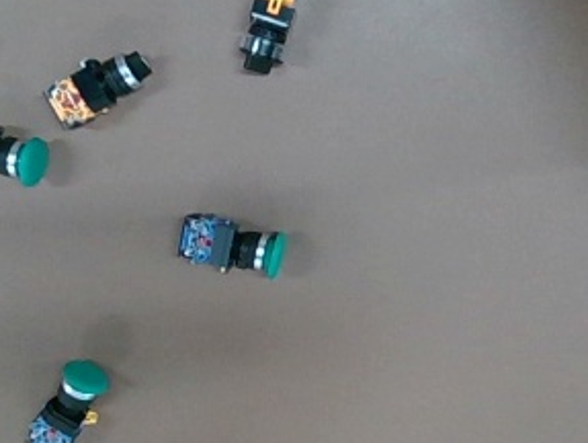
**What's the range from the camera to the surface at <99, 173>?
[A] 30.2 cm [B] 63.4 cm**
B

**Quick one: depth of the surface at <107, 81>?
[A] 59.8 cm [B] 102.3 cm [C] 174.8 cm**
A

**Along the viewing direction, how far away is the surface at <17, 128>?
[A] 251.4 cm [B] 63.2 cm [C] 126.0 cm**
B

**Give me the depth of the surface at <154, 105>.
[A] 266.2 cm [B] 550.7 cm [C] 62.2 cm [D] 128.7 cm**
C

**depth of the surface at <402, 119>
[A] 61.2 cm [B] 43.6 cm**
A

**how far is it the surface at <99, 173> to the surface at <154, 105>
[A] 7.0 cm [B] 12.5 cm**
A

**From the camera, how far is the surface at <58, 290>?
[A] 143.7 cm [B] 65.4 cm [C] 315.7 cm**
B

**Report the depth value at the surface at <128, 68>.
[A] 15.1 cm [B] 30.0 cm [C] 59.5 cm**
C

